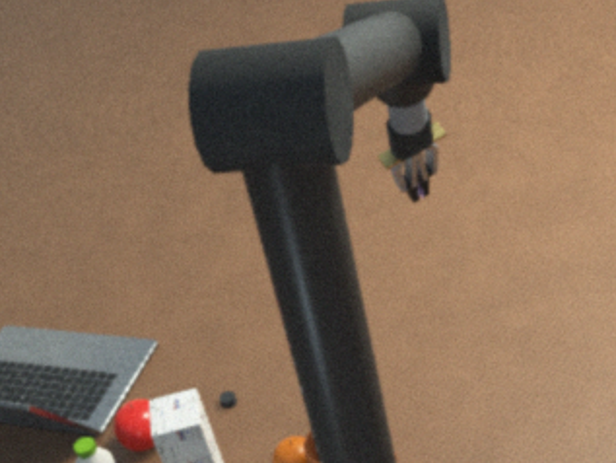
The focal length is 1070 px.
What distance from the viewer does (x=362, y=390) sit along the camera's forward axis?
920 millimetres

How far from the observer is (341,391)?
91.2 cm

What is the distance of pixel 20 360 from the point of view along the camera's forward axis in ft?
6.251

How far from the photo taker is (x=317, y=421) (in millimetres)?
944

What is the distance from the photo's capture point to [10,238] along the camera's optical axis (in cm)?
226.7

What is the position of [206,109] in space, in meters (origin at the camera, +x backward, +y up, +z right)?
(-0.761, 0.085, -0.071)

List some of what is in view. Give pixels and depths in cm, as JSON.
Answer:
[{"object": "box", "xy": [191, 458], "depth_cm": 145.5}]

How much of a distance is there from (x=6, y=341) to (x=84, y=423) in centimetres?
31.0

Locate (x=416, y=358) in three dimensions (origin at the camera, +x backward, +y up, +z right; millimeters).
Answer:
(-1727, -207, 177)

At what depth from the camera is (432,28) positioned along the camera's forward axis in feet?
3.595

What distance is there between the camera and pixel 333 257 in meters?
0.840

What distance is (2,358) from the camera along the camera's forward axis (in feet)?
6.298
